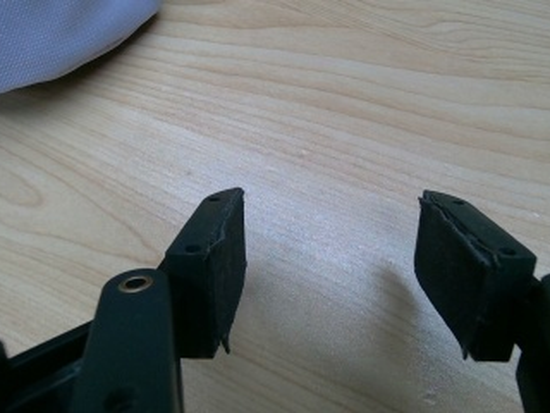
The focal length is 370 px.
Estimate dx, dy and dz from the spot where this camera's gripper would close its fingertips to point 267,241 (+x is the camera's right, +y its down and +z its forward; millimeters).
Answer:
(-19, 5, 8)

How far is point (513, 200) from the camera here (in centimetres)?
12.4

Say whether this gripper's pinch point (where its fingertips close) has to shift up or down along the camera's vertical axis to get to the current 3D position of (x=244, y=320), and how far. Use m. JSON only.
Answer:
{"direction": "down", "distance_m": 0.026}

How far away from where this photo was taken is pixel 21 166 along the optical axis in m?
0.138

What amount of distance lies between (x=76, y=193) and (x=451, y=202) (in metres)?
0.118

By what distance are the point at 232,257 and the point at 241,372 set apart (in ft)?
0.123

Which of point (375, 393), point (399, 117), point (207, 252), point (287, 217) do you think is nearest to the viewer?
point (207, 252)

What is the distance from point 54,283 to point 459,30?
195 millimetres

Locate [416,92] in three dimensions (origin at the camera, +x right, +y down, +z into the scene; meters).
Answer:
(0.059, -0.047, 0.151)

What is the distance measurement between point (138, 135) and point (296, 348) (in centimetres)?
9.6

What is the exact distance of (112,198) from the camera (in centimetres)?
13.0

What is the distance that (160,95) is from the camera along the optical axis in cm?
15.4

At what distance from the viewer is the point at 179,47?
0.551 ft

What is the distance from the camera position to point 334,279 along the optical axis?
4.44 inches

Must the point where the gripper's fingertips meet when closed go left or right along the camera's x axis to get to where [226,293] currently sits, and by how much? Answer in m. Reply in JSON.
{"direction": "left", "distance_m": 0.026}

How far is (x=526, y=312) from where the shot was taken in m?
0.064

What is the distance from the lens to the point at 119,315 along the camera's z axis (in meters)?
0.058

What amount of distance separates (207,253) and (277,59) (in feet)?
0.394

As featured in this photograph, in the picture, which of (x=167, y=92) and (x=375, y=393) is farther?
(x=167, y=92)

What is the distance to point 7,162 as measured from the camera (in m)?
0.139

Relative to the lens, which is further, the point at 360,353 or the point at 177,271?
the point at 360,353

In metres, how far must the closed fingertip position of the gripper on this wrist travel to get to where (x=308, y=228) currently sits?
0.012

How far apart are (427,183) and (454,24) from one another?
0.096 metres

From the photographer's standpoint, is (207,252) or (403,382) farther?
(403,382)

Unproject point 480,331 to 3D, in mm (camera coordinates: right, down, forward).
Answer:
(38, 23, 67)

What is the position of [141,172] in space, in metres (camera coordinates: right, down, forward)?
(-0.047, -0.012, 0.135)

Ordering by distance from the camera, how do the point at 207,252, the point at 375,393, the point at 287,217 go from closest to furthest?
the point at 207,252 < the point at 375,393 < the point at 287,217
